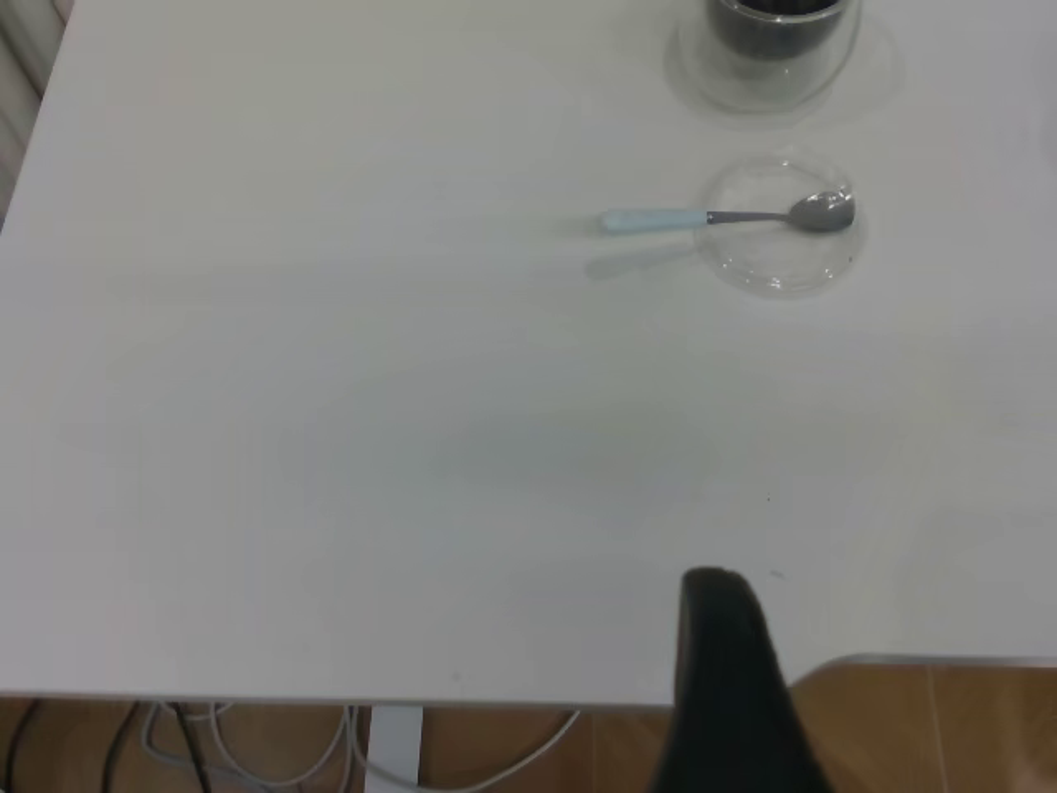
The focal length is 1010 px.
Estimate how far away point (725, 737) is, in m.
0.088
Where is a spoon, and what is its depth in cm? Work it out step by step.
Position in the image: (823, 213)
Edge pixels: (603, 214), (854, 212)
Size in pixels = sqrt((854 - 603)^2 + (214 - 212)^2) = 251 px
Actual size ≈ 13.6 cm
Distance = focal length * actual size / size in pixels = 1010 * 13.6 / 251 = 54.7 cm
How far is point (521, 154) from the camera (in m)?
0.583
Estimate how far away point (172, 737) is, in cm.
121.3
